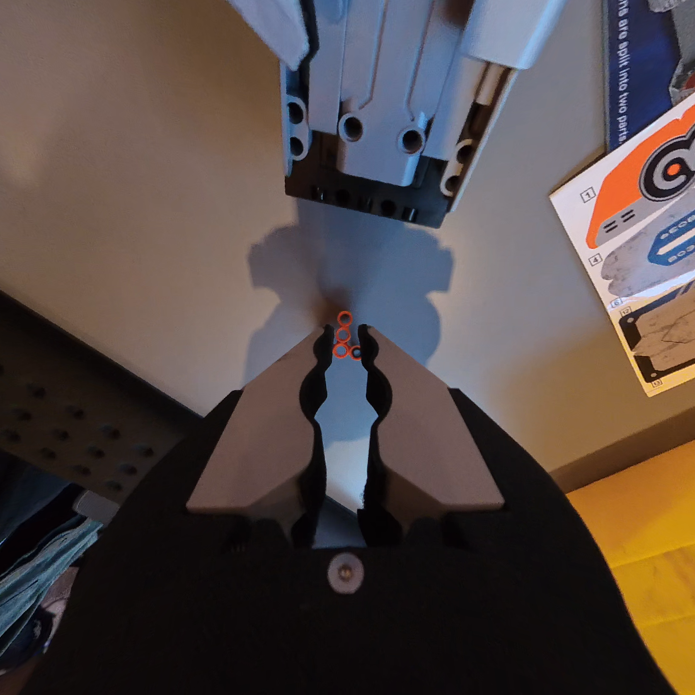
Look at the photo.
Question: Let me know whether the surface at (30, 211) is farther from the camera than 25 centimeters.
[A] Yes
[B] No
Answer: [B]

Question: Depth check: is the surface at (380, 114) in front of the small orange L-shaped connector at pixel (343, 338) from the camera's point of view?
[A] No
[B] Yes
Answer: [B]

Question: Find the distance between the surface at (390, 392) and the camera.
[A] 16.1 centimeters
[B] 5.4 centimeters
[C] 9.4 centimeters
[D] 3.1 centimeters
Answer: [C]

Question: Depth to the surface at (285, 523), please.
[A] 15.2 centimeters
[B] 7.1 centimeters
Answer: [B]

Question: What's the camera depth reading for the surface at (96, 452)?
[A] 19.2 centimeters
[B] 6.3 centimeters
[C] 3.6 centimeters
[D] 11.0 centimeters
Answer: [A]

